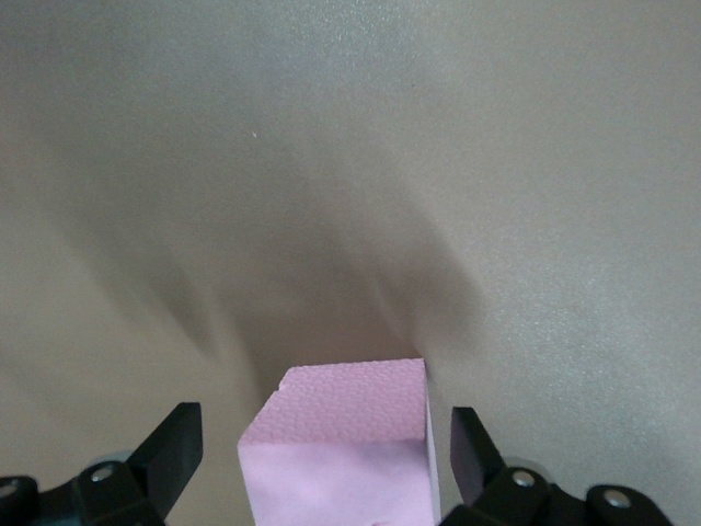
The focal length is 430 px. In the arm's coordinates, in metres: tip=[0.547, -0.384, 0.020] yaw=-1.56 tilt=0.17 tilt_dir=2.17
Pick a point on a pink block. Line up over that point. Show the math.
Pink block: at (334, 449)
Where the gripper would land: (327, 428)
Offset right in the image: about 0.010 m
Offset up in the image: about 0.013 m, ignoring height (the point only appears below the landing spot because of the viewpoint)
Image right, in the arm's axes = (cos(yaw), sin(yaw)) = (cos(-1.56), sin(-1.56)) = (0.011, -1.000)
Image up, in the arm's axes = (-sin(yaw), cos(yaw)) = (1.000, 0.011)
Move = offset right * image right + offset up * image up = 0.010 * (0.011, -1.000) + 0.013 * (1.000, 0.011) = (0.013, -0.010) m
New position = tip + move = (0.547, -0.384) + (0.013, -0.010) = (0.560, -0.394) m
Distance to move = sqrt(0.013^2 + (-0.010)^2) = 0.016 m
Lined up to begin with (within 0.02 m)? 0.016 < 0.02, so yes
